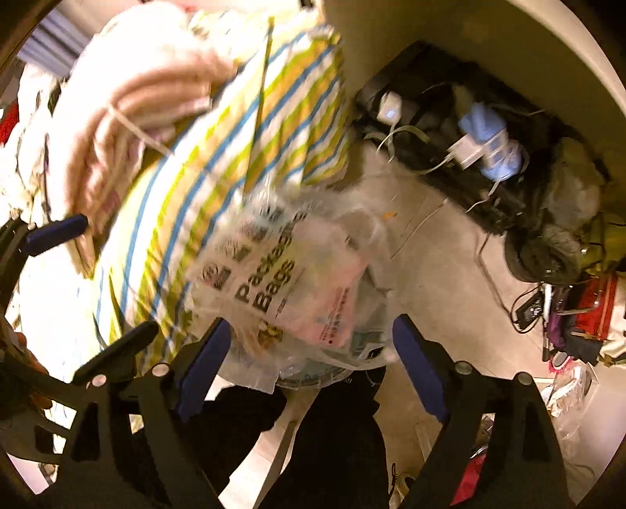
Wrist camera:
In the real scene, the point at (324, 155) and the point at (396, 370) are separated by 56.5 cm, point to point.
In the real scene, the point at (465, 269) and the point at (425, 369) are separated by 63.4 cm, point to point.
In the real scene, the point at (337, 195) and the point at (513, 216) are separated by 44.9 cm, point to point.
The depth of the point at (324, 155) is 40.4 cm.
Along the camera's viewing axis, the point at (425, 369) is 7.5 cm out.
